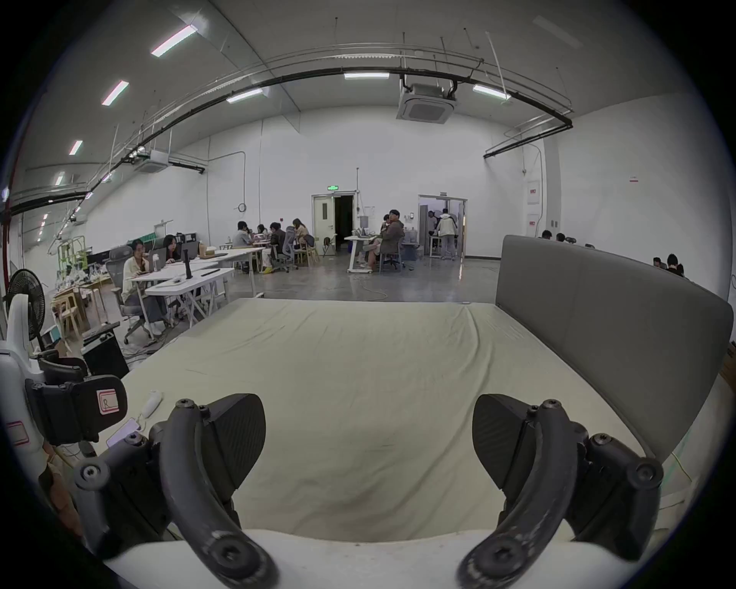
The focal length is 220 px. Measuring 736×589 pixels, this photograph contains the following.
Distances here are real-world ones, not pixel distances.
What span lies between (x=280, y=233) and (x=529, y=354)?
16.335 feet

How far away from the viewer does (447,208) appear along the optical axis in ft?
22.222

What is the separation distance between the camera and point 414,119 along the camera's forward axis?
338.0cm

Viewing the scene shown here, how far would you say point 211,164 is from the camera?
6089 mm

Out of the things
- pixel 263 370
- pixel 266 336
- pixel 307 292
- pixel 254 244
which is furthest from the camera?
pixel 254 244

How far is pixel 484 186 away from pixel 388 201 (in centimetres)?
347.0

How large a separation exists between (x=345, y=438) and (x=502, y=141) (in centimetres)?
922.8

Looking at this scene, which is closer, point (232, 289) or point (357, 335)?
point (357, 335)

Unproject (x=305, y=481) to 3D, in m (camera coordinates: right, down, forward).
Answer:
(-0.139, 0.418, 0.356)

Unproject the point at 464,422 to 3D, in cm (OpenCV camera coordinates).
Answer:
(27.3, 36.3, 51.0)

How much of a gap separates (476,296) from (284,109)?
7078 mm

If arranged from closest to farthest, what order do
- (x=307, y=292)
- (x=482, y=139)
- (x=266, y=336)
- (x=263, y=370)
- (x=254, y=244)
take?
1. (x=263, y=370)
2. (x=266, y=336)
3. (x=307, y=292)
4. (x=254, y=244)
5. (x=482, y=139)

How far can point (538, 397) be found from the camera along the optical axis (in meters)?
0.543

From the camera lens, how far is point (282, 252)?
465.6cm

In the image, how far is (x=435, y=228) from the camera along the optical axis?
23.061 ft

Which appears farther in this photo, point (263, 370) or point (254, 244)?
point (254, 244)

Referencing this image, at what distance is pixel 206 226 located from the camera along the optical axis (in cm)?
688.9

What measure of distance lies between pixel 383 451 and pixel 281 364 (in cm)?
52.4

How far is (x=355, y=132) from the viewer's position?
19.380 ft

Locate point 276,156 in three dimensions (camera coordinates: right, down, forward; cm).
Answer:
(-315.0, -478.9, 613.8)

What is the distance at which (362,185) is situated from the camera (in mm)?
6521

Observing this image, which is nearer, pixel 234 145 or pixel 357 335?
pixel 357 335

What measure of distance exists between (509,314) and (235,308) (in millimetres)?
1855
